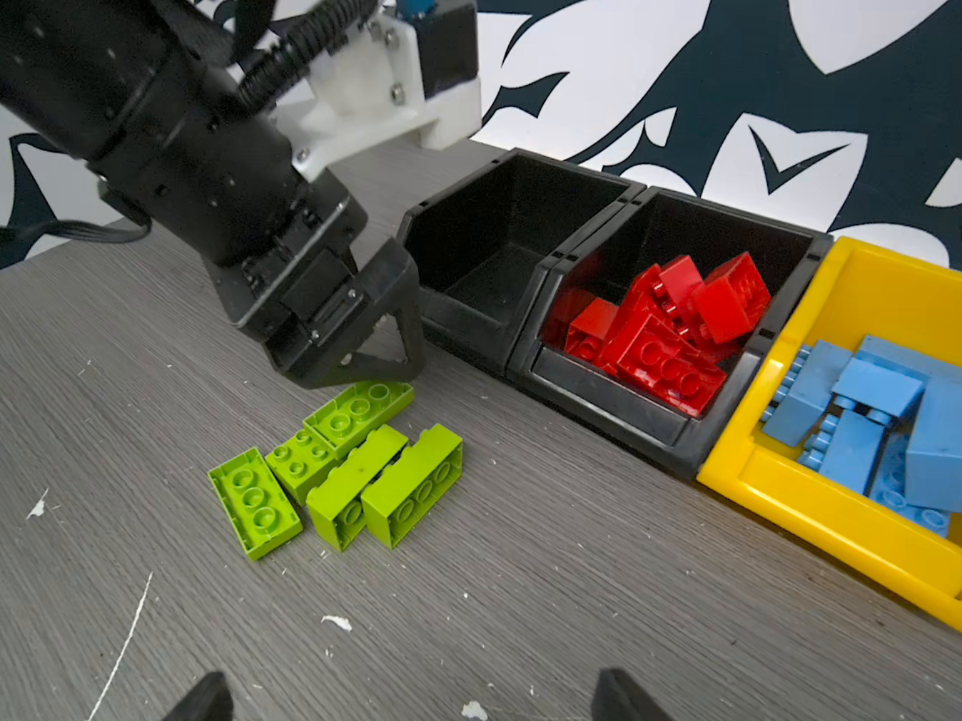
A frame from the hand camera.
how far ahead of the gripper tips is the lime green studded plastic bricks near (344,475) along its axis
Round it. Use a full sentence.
Depth-wise, along the approach, the lime green studded plastic bricks near (344,475) lies in front of the fingers by 16 cm.
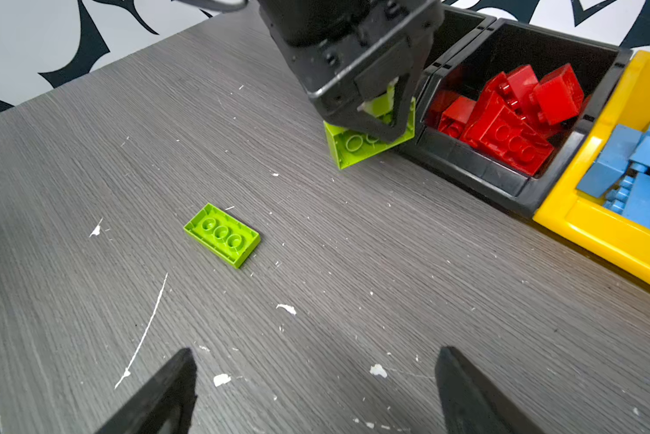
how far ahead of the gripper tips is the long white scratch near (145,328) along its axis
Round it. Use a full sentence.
Depth-wise, along the approach, the long white scratch near (145,328) lies in front of the fingers by 10 cm.
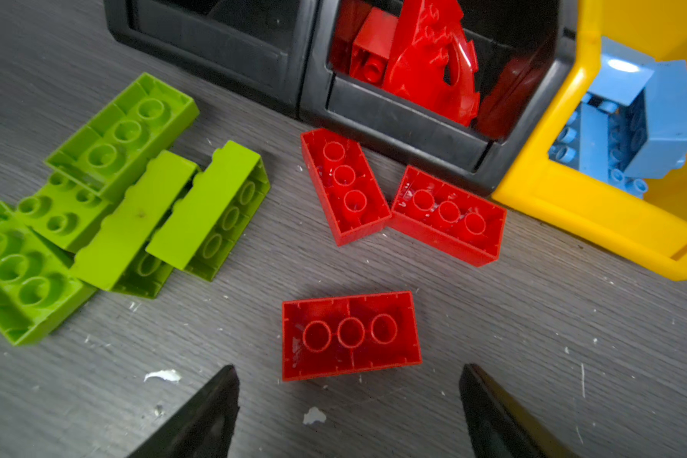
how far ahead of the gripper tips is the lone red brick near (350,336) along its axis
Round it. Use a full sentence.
Depth-wise, along the approach, the lone red brick near (350,336) lies in front of the fingers by 3 cm.
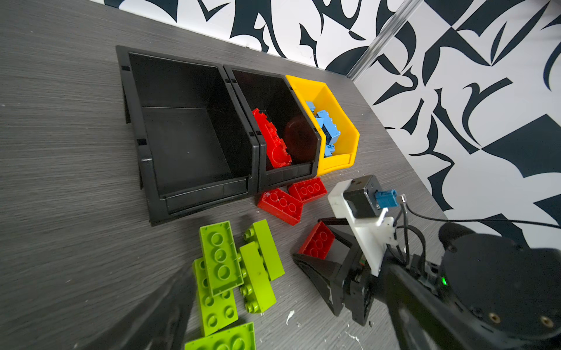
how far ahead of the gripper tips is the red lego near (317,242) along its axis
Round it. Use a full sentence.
Depth-wise, along the approach, the red lego near (317,242) lies in front of the fingers by 16 cm.
